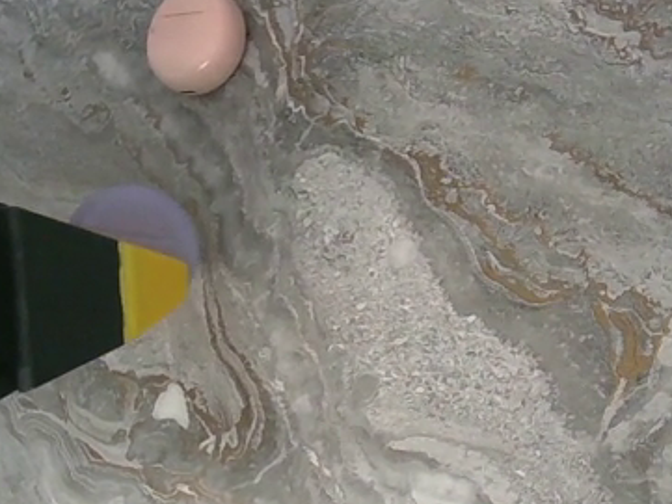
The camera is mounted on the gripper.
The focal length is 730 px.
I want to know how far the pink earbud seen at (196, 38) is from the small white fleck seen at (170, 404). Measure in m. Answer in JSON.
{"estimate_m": 0.163}
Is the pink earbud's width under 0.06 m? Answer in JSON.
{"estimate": true}
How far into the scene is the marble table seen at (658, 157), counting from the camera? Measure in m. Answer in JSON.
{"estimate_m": 0.248}
